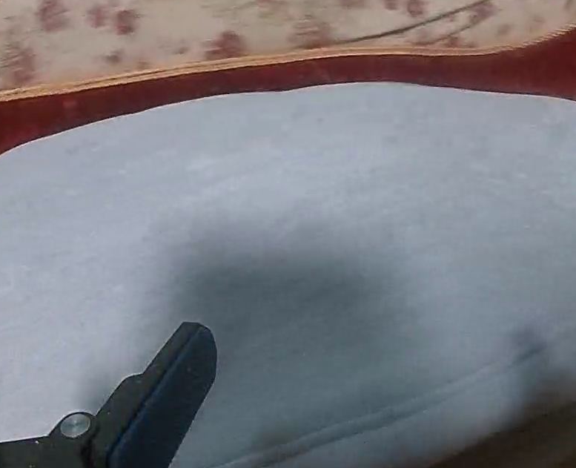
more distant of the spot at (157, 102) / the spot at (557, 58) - The spot at (557, 58)
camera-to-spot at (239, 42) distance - 36cm
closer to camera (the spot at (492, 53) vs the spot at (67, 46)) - The spot at (67, 46)
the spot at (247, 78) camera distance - 36cm
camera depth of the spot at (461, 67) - 40cm
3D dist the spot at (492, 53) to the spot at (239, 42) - 26cm
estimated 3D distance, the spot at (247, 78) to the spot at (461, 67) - 21cm
